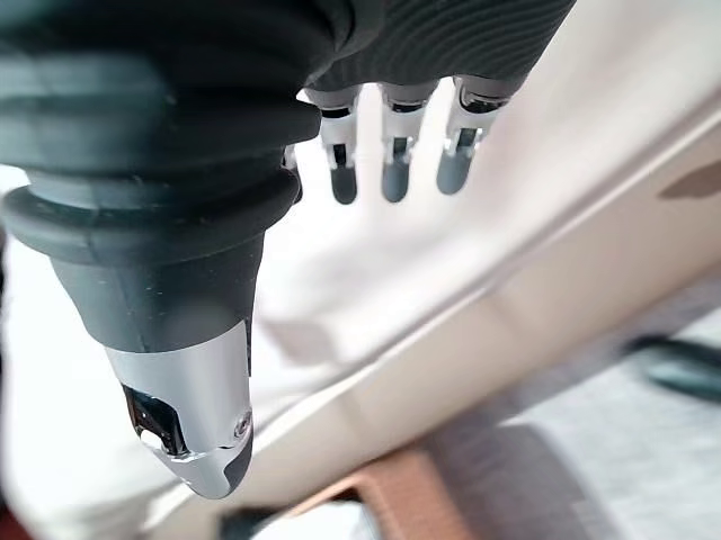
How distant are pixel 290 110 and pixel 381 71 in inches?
1.96

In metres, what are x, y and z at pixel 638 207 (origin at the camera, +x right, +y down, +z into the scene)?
(0.231, -0.063, 0.279)

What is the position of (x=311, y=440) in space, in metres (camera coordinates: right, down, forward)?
(-0.039, 0.185, 0.429)

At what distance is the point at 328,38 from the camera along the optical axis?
0.194 feet

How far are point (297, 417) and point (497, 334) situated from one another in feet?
0.823

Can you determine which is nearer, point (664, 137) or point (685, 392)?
point (664, 137)

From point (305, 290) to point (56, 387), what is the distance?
0.326m

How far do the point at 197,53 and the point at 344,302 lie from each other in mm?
268

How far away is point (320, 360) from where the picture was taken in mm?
357

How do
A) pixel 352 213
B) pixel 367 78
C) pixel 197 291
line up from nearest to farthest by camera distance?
pixel 197 291 → pixel 367 78 → pixel 352 213

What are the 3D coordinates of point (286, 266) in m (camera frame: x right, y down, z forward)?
(-0.044, -0.017, 0.272)

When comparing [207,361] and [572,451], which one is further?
[572,451]

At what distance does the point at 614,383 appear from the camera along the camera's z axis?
1.512 ft

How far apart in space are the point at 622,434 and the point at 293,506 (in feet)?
1.389

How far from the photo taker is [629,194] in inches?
11.06

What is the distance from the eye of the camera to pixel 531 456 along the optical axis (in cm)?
50.0

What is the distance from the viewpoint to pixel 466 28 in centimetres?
8.3

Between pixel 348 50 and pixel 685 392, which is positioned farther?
pixel 685 392

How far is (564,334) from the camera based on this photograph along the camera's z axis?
312 millimetres

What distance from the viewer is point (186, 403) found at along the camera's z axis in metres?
0.067

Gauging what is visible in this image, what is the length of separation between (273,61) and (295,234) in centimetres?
20.8

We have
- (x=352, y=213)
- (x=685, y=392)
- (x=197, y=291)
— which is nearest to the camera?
(x=197, y=291)

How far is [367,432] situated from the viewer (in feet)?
1.306
